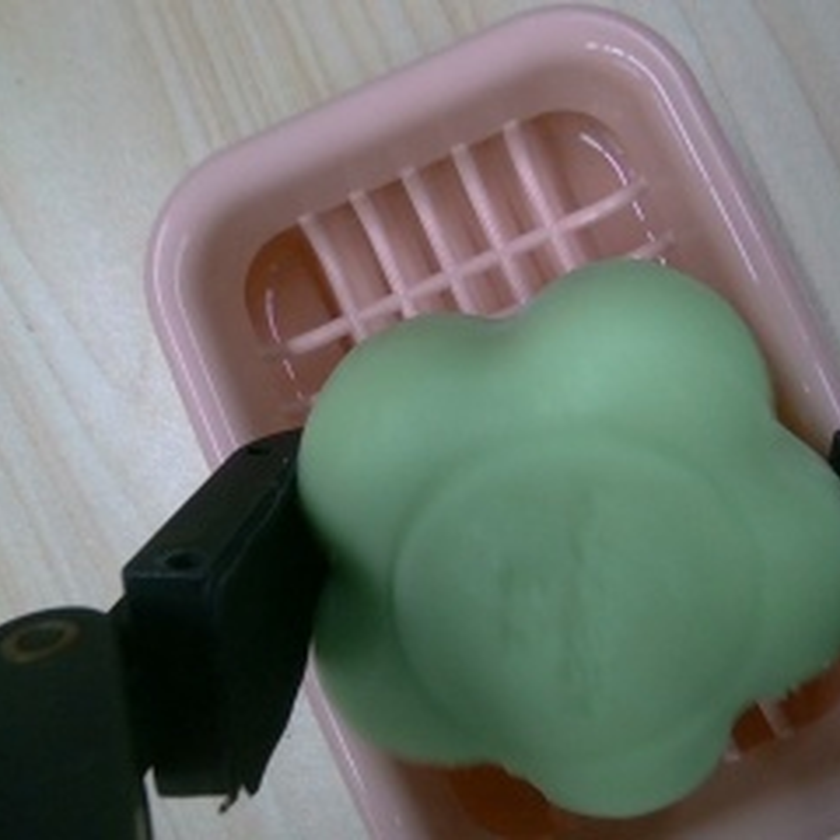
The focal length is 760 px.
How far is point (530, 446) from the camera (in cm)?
6.8
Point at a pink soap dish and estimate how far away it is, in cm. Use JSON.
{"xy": [215, 225], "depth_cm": 10.5}
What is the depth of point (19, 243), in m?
0.142
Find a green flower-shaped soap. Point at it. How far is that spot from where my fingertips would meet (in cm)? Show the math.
Where the fingertips would meet: at (558, 478), depth ≈ 11.2 cm
Green flower-shaped soap: at (582, 540), depth ≈ 6.6 cm
Forward = object depth - fingertip depth = 6.6 - 11.2 = -4.6 cm
Right of the fingertips ≈ -0.2 cm
Down from the fingertips ≈ 0.2 cm
Distance = √(forward² + right² + down²) = √((-4.6)² + (-0.2)² + 0.2²) = 4.6 cm
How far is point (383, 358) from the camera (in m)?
0.074
